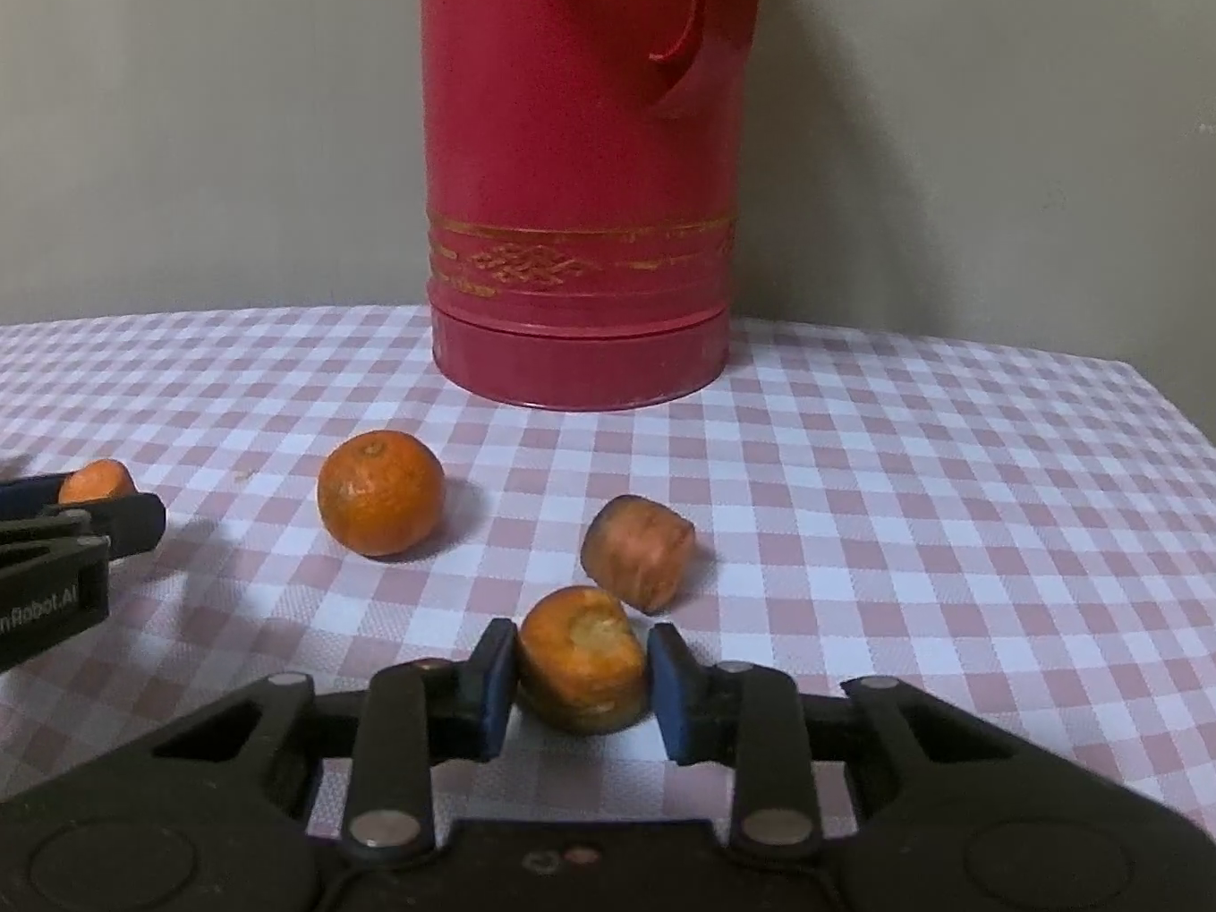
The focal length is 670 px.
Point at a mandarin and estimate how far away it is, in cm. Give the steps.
Position in the image: (381, 492)
Opposite edges: (381, 430), (381, 558)
Apparent size = 558 - 430 = 128 px
Actual size ~ 4.1 cm
Distance = focal length * actual size / apparent size = 670 * 4.1 / 128 = 21.5 cm
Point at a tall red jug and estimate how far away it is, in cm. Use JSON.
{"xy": [582, 167], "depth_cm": 23.7}
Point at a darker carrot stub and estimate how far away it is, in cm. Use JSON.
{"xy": [641, 552], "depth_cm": 18.0}
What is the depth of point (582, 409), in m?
0.291
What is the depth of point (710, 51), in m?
0.193
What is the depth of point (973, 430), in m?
0.284
